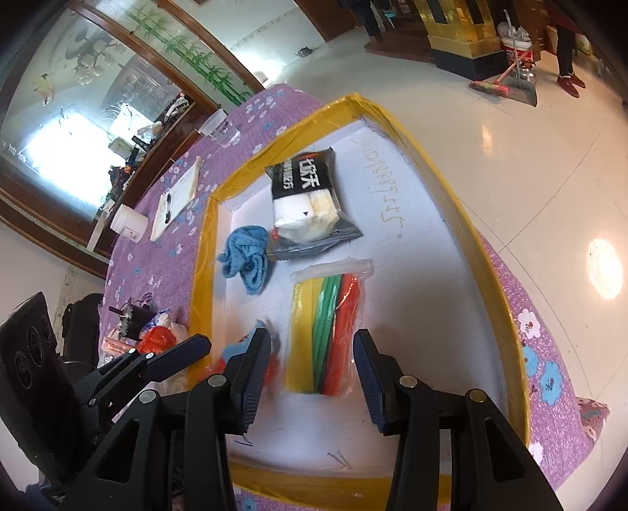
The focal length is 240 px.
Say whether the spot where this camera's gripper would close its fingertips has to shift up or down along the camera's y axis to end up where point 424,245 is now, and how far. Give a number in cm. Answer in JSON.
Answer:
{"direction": "up", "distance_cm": 5.4}

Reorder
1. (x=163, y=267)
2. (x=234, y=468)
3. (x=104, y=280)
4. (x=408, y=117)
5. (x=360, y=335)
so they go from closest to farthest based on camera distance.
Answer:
(x=360, y=335)
(x=234, y=468)
(x=163, y=267)
(x=408, y=117)
(x=104, y=280)

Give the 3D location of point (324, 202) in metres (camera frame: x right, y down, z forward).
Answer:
(0.011, -0.050, 0.171)

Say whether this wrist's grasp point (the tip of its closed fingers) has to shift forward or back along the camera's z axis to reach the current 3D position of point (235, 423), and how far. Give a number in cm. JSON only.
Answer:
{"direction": "back", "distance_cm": 6.6}

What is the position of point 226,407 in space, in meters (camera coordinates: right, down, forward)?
(-0.028, 0.045, 0.068)

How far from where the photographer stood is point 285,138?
0.243 m

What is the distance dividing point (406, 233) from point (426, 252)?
0.86 inches

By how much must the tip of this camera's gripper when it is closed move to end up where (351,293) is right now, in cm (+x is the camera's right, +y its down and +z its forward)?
(2.6, -2.2, 2.5)

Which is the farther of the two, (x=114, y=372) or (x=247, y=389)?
(x=114, y=372)

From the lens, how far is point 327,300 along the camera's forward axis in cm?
15.8

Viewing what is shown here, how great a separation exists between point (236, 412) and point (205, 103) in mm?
1316

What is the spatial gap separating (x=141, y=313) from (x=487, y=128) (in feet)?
5.464

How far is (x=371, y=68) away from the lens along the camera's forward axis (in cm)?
173.0

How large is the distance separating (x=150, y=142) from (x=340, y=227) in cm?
143.0

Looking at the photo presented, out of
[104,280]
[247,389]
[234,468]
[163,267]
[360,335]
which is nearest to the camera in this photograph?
[247,389]

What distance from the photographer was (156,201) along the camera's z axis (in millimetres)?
624

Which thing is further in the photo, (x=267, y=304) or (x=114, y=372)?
(x=267, y=304)

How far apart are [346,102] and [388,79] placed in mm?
2090

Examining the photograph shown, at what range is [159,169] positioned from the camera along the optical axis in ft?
3.397

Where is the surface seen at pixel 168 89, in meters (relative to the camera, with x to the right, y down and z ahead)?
(-2.375, -3.076, 2.658)

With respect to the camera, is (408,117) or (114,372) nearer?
(114,372)

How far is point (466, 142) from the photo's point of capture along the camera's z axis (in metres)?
0.958

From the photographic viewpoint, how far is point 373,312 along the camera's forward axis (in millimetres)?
155

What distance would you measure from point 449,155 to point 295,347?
1299 millimetres

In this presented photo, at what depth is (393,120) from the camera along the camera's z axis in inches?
5.92

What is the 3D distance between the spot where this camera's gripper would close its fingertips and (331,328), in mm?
22

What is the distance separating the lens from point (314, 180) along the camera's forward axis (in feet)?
0.592
